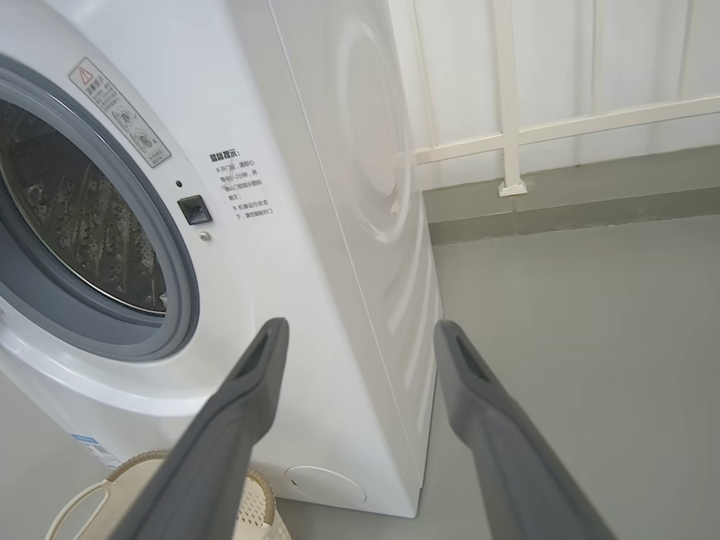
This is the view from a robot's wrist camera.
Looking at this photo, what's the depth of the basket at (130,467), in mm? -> 429 mm
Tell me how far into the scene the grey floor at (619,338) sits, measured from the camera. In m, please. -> 0.525 m
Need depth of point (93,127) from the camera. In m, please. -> 0.223 m
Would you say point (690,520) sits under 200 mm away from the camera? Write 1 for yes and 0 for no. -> 0
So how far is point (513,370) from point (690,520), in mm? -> 235 mm
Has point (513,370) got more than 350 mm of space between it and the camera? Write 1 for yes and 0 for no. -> 1
